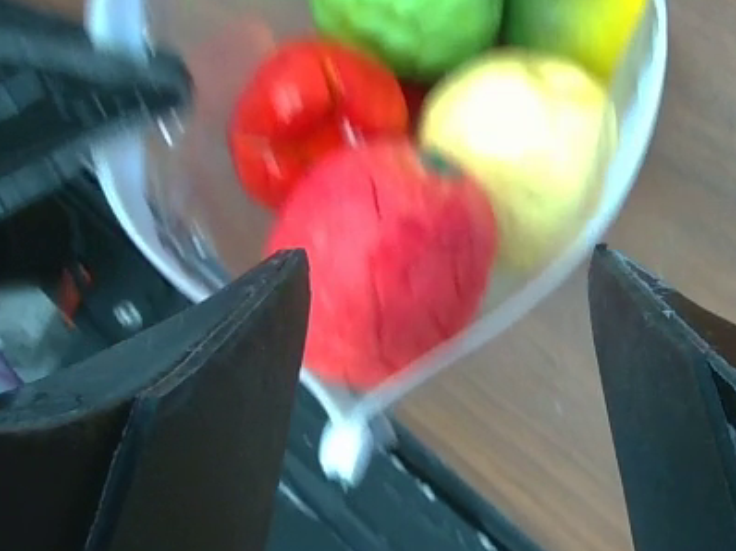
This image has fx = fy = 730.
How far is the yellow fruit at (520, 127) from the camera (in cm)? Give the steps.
Physical span ≈ 6.3 cm
Edge pixels: (475, 62), (584, 220)
Span in pixels = sqrt((584 - 475)^2 + (220 - 62)^2) = 192 px
Distance = focal length * physical span / span in pixels = 730 * 6.3 / 192 = 24.0 cm
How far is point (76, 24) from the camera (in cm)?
18.5
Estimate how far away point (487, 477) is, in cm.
41.7
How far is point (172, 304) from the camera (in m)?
0.47
